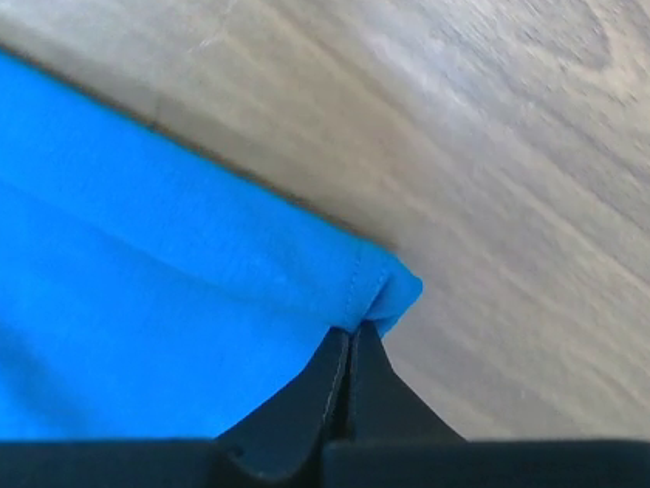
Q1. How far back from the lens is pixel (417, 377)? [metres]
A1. 0.188

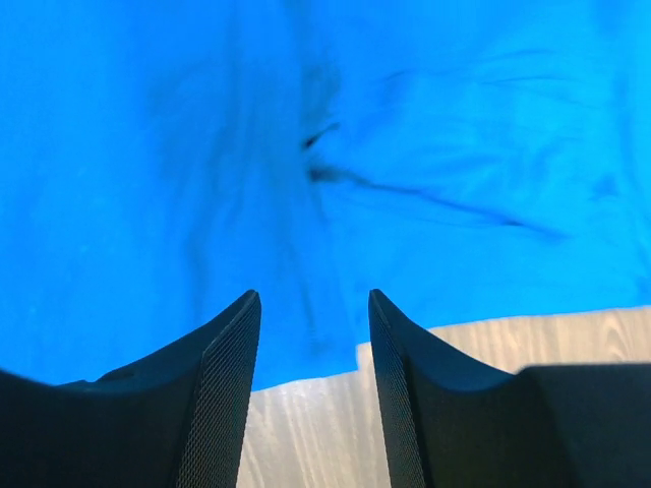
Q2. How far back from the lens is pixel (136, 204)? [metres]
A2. 0.208

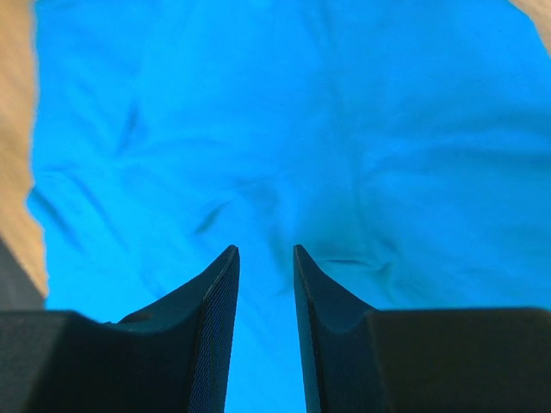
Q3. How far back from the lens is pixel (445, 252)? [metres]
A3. 0.166

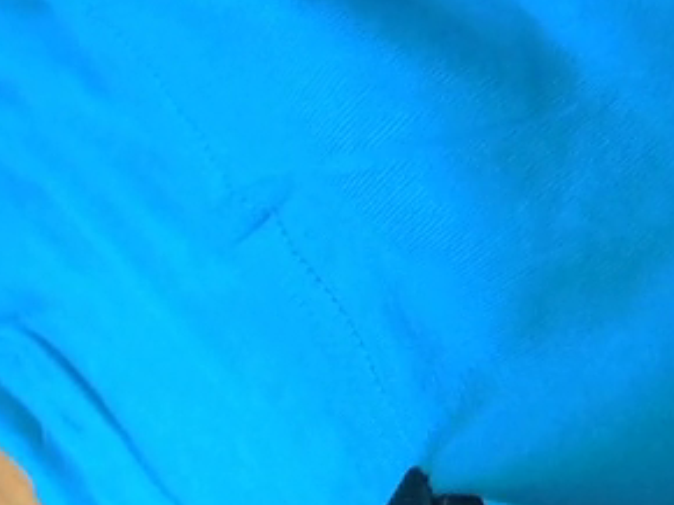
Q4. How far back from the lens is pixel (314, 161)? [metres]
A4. 0.163

